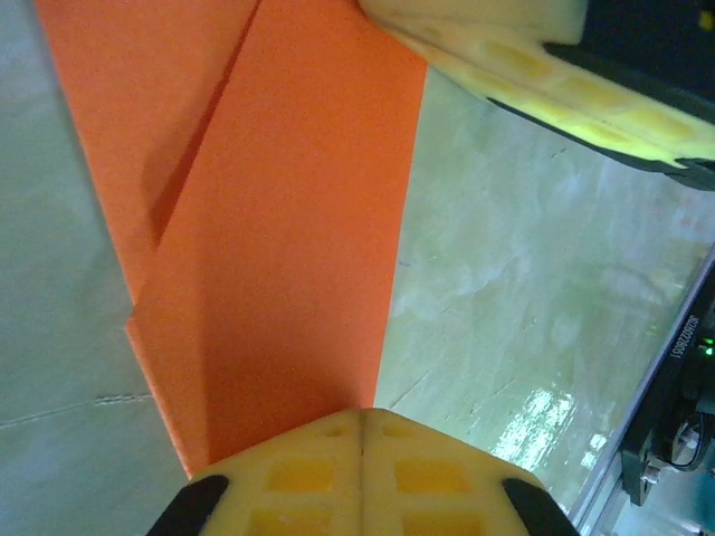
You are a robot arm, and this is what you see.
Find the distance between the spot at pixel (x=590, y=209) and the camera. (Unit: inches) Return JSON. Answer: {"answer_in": 6}
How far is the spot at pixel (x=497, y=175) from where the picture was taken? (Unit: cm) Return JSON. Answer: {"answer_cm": 12}
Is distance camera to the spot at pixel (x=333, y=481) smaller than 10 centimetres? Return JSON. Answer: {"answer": true}
